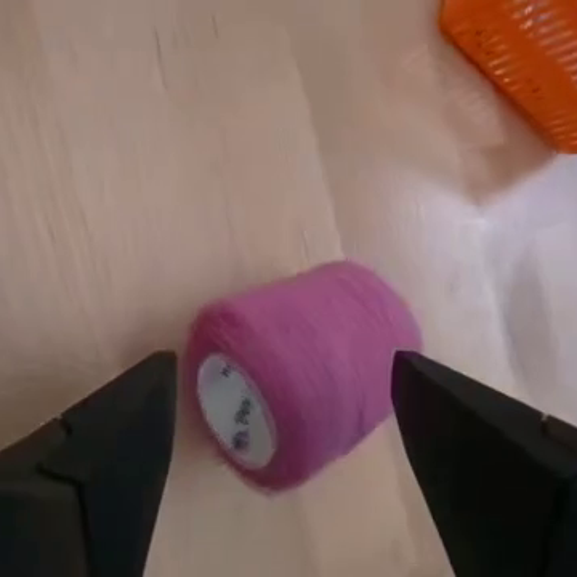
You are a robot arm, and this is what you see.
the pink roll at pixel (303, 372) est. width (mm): 44
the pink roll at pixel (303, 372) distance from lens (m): 0.116
